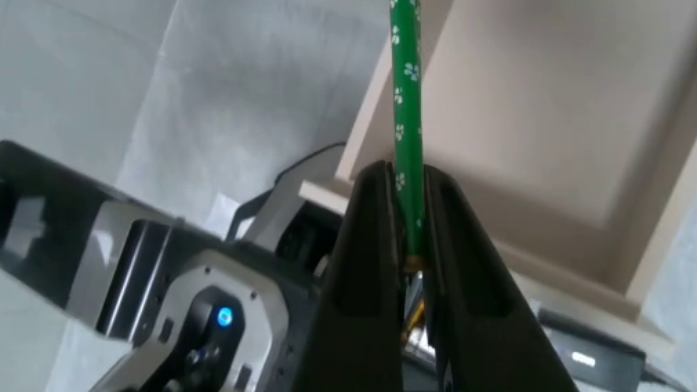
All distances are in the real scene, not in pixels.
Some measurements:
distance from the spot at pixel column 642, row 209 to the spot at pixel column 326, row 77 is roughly 74.8 centimeters
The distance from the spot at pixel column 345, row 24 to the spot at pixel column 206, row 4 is 41.1 centimeters.
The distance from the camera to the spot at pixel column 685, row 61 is 51.3 centimeters.
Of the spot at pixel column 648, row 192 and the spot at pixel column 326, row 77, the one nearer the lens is the spot at pixel column 648, row 192.
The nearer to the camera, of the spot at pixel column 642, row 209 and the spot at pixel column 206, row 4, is the spot at pixel column 642, row 209.
